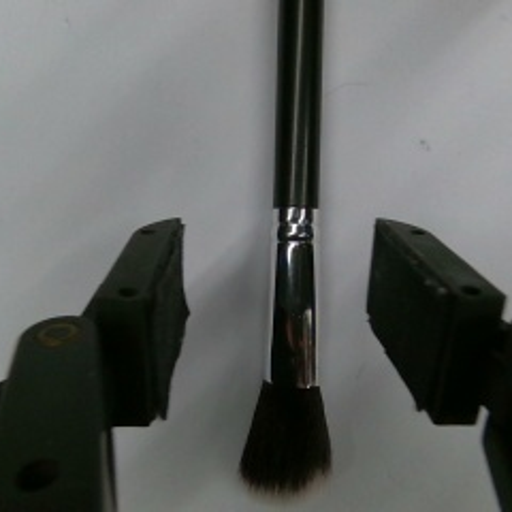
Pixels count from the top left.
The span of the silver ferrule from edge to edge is 1.1 centimetres.
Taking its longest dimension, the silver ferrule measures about 4.5 centimetres.
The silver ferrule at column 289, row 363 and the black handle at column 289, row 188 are 4.4 centimetres apart.
